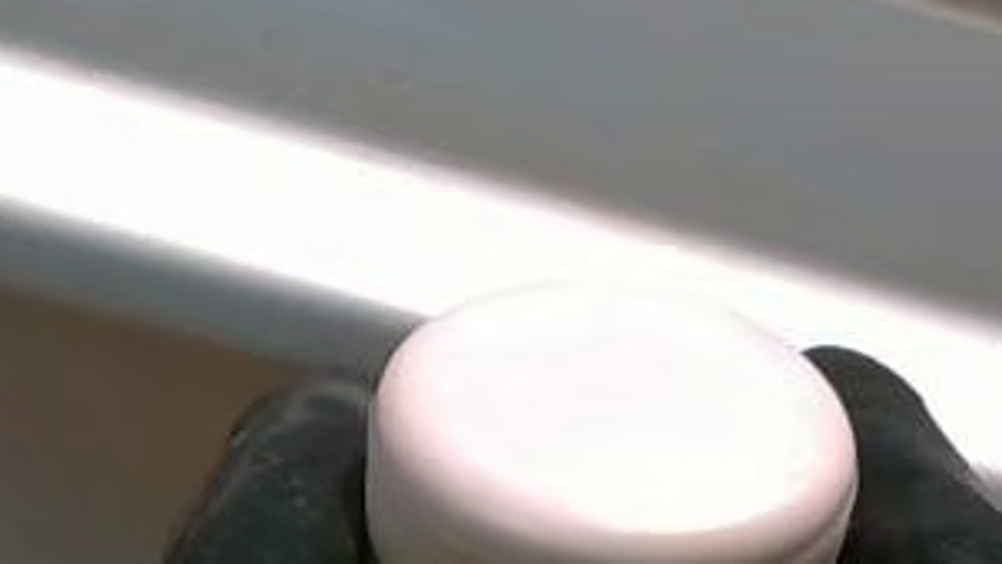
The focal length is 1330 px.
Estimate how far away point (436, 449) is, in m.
0.070
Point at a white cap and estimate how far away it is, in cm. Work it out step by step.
Position in the image: (608, 469)
Edge pixels: (368, 516), (838, 553)
Apparent span = √((838 - 368)² + (553 - 516)²) = 471 px
Actual span ≈ 2.5 cm
Distance = focal length · actual span / apparent span = 1330 · 2.5 / 471 = 7.1 cm
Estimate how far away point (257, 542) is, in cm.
6.8
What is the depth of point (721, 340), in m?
0.080
